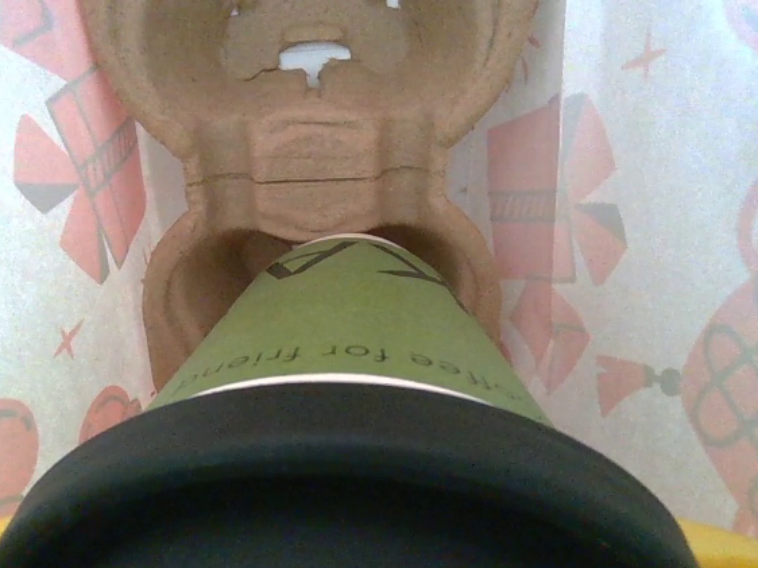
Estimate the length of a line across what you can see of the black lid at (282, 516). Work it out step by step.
Real size: about 7.0 cm
Edges: (16, 516), (671, 516)
Size in pixels = 671 - 16 = 655 px
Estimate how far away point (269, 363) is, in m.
0.067
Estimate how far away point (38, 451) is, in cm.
11.7
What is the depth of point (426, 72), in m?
0.145
